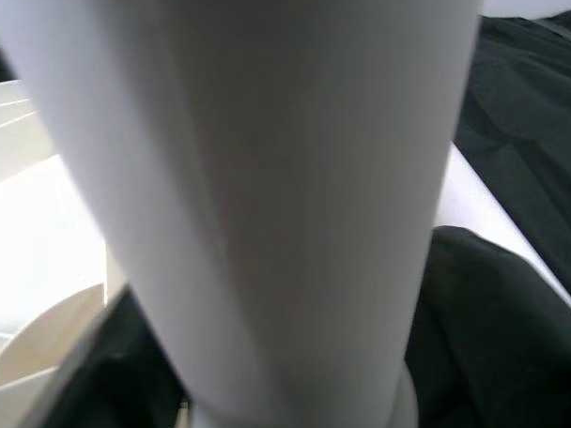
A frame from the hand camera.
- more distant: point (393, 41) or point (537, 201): point (537, 201)
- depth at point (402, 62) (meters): 0.043
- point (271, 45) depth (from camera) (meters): 0.040
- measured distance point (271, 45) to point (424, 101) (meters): 0.020
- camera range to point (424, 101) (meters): 0.046
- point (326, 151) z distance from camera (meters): 0.046
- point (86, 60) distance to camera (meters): 0.044
